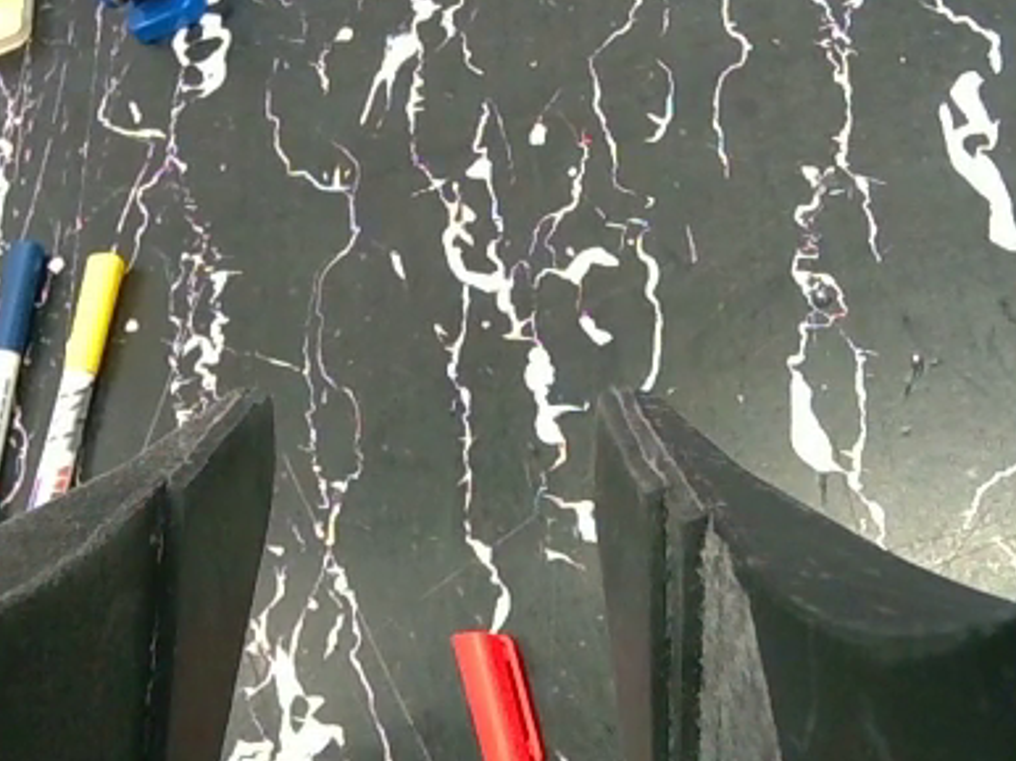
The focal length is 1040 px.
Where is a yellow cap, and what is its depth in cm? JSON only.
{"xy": [103, 269], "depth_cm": 35.7}
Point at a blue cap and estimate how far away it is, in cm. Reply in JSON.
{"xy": [27, 256], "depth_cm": 37.5}
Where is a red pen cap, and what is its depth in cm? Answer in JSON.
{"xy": [490, 662], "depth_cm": 26.0}
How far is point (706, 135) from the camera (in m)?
0.300
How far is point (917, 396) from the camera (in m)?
0.254
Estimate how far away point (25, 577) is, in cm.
7.8
